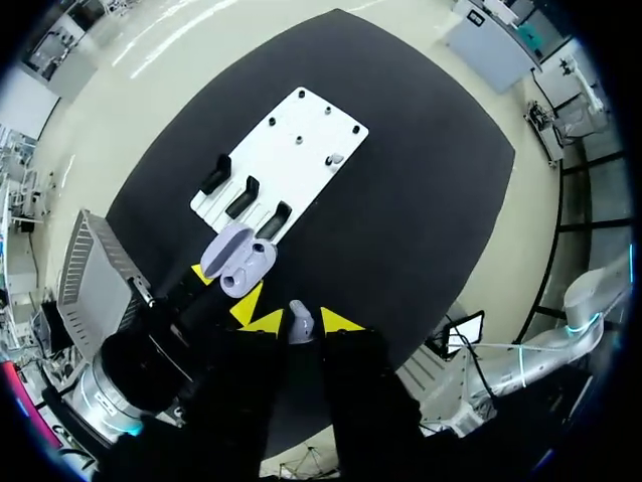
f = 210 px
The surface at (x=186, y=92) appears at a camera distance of 0.312m.
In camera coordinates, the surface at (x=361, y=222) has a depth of 0.332m.
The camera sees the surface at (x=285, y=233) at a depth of 0.320m.
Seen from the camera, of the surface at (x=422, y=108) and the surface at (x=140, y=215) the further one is the surface at (x=422, y=108).
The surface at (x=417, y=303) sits 0.338m from the camera.
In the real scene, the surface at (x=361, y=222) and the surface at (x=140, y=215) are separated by 0.412m, point to point.
